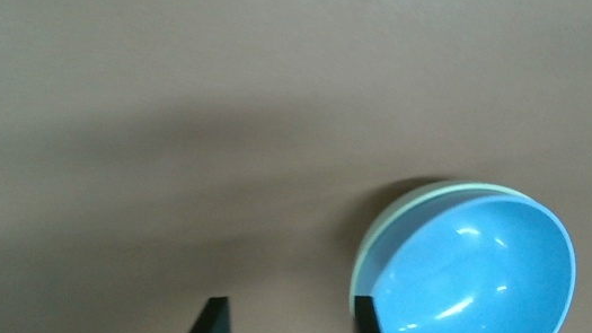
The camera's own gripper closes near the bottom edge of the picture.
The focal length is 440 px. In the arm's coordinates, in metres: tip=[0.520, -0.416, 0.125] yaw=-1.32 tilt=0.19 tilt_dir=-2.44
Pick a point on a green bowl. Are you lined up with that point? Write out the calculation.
Green bowl: pixel (376, 238)
Where the gripper would land: (286, 198)
Gap right in the picture ≈ 0.049 m
Gap up in the picture ≈ -0.009 m
Picture right, in the arm's axes = (cos(yaw), sin(yaw)) = (cos(-1.32), sin(-1.32)) = (0.248, -0.969)
Picture up, in the arm's axes = (-sin(yaw), cos(yaw)) = (0.969, 0.248)
Move = gap right · picture right + gap up · picture up = 0.049 · (0.248, -0.969) + (-0.009) · (0.969, 0.248) = (0.003, -0.050) m
Goal = tip + move = (0.520, -0.416) + (0.003, -0.050) = (0.523, -0.466) m
Distance to move = √(0.003² + (-0.050)²) = 0.050 m
Lined up (within 0.02 m)? 0.050 ≥ 0.02, so no
